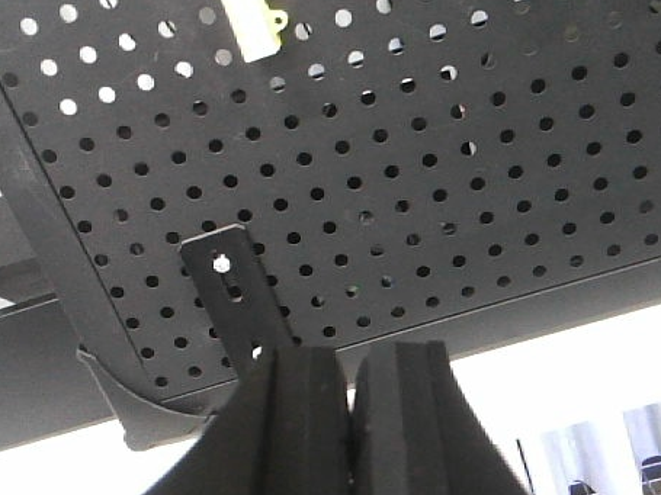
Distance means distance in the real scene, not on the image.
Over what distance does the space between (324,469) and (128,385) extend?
0.26m

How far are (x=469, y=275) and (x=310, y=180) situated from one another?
7.9cm

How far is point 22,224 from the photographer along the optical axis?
0.29 metres

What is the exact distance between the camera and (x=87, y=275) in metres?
0.30

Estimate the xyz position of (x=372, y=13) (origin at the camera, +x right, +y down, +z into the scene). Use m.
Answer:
(0.015, -0.085, 0.255)

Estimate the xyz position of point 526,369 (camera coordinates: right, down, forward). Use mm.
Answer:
(85, 53, 312)

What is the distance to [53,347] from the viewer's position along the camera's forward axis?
354 mm

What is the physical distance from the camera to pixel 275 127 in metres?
0.27

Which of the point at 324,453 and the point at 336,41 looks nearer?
the point at 324,453

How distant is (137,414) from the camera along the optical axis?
1.088 ft

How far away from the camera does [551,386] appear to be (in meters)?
0.31

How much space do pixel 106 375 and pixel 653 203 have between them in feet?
0.80

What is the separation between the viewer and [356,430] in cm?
9.5

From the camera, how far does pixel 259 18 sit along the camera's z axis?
0.24 metres

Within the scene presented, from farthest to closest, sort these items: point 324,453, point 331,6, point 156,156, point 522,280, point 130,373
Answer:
point 130,373, point 522,280, point 156,156, point 331,6, point 324,453

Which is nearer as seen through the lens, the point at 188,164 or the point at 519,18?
the point at 519,18

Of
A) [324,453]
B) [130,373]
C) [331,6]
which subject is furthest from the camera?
[130,373]

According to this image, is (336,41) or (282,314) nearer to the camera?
(336,41)

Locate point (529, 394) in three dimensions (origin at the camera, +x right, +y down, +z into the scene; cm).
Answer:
(8.5, 6.3, 30.8)

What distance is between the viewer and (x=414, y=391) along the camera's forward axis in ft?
0.31

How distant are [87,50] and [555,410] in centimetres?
23.8

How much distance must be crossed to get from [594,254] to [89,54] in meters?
0.22

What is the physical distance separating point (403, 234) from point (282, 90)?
0.08m
